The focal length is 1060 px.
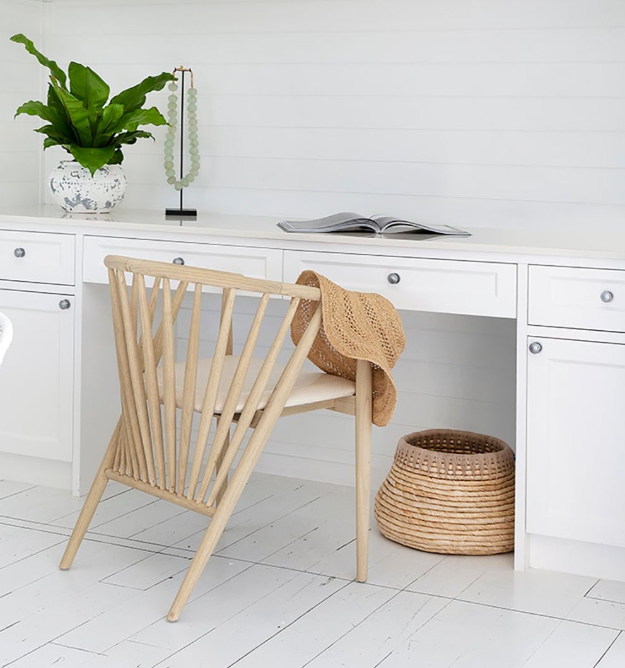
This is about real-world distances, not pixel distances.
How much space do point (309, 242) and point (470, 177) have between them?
630 millimetres

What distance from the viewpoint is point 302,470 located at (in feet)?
11.6

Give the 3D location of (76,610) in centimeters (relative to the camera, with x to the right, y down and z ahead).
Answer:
(-54, 63, 242)

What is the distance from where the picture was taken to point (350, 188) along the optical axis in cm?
338

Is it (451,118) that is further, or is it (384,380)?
(451,118)

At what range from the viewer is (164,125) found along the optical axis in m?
3.36

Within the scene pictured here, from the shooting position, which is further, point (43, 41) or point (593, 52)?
point (43, 41)

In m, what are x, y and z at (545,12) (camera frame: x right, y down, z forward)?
(0.67, -0.93, 3.06)

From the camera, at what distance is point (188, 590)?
236cm

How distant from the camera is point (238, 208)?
3551mm

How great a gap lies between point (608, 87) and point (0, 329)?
6.57ft

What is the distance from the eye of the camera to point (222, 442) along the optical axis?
241 cm

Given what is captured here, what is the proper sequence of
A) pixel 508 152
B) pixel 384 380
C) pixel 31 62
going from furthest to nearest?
1. pixel 31 62
2. pixel 508 152
3. pixel 384 380

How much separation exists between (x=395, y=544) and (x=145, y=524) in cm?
71

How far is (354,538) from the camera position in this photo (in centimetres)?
295

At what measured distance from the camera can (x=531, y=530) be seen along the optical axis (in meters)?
2.71

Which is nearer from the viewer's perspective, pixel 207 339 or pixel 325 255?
pixel 325 255

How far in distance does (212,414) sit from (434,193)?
1235mm

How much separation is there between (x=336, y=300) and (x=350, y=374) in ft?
1.10

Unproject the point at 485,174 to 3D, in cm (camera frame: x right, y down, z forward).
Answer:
(52, -48, 321)

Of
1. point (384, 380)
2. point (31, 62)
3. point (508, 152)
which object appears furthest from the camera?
point (31, 62)

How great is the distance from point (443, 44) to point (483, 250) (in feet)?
2.78

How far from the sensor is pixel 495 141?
10.4 feet
